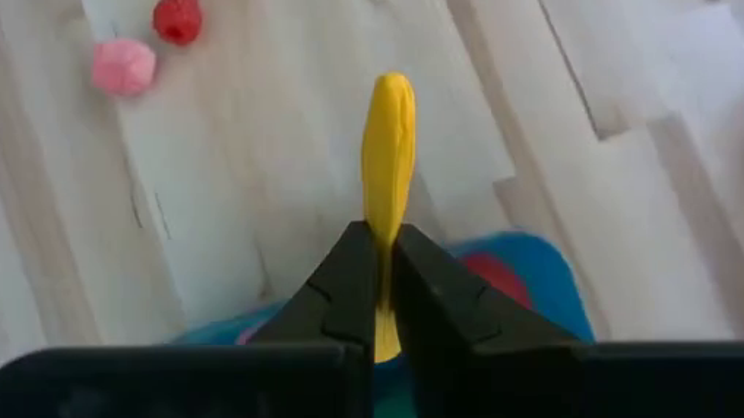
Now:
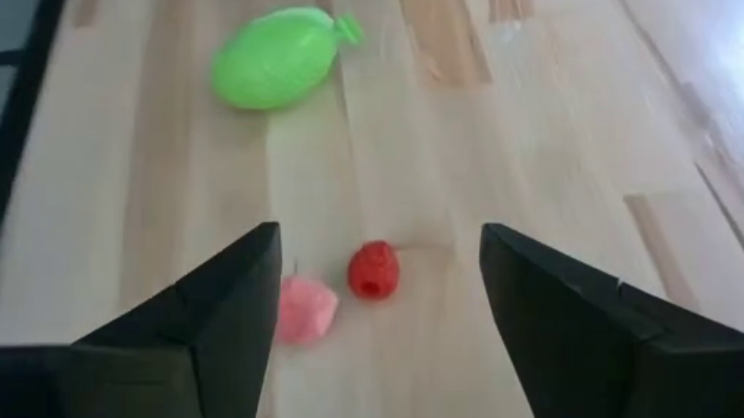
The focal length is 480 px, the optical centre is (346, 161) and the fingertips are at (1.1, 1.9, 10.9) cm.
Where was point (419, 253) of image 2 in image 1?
out of view
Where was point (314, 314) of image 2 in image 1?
[130, 69]
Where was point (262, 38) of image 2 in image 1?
out of view
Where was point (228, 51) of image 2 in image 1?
out of view
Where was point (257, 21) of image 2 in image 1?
out of view
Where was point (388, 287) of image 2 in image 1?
[190, 29]
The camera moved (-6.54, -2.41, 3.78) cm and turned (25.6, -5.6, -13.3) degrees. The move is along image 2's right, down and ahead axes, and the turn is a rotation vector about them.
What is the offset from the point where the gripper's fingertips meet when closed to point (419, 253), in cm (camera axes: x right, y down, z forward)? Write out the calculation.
Same point in image 1: out of view, so can't triangulate
Estimated depth ~ 22.8 cm
Right of the camera = (x - centre x) * depth / focal length = (419 - 346) * 22.8 / 480 = 3.5 cm
Down from the camera = (y - centre y) * depth / focal length = (253 - 161) * 22.8 / 480 = 4.4 cm
From the fingertips = (right, down, depth) - fingertips = (3.5, 4.4, 22.8) - (1.1, 1.9, 10.9) = (2.4, 2.5, 11.9) cm
Between the fingers? no
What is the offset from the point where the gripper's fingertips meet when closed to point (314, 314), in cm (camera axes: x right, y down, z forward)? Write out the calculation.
Same point in image 1: (130, 69)
Lens distortion: small
Without the rotation = (130, 69) rotated by (-25.6, 5.6, 13.3) degrees = (186, 244)
Shift in x = 186 - 314 = -128 px
Pixels from centre = 186 - 346 = -160 px
Depth = (focal length * move right - pixels from centre * move ahead) / shift = (480 * (-6.54) - (-160) * 3.78) / (-128) = (-3139.2 - (-604.8)) / (-128) = -2534.4 / (-128) = 19.8 cm
Right of the camera = (x - centre x) * depth / focal length = (314 - 346) * 19.8 / 480 = -1.3 cm
Down from the camera = (y - centre y) * depth / focal length = (314 - 161) * 19.8 / 480 = 6.3 cm
From the fingertips = (right, down, depth) - fingertips = (-1.3, 6.3, 19.8) - (1.1, 1.9, 10.9) = (-2.4, 4.4, 8.9) cm
Between the fingers? no
